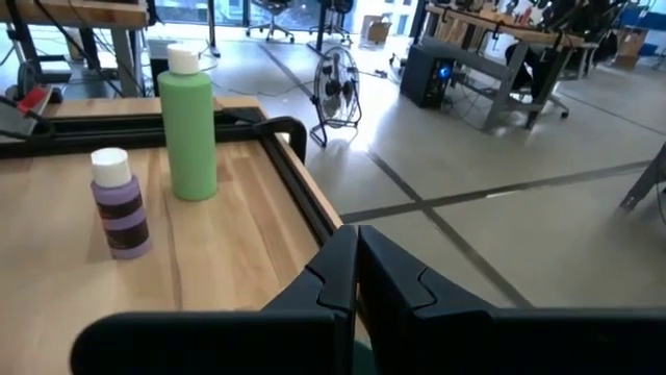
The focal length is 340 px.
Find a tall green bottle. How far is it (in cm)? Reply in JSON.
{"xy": [185, 88], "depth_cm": 31.6}
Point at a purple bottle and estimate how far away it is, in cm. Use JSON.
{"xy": [114, 185], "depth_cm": 26.6}
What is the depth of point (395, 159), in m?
2.347
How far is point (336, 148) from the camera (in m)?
2.362
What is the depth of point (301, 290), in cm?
6.6
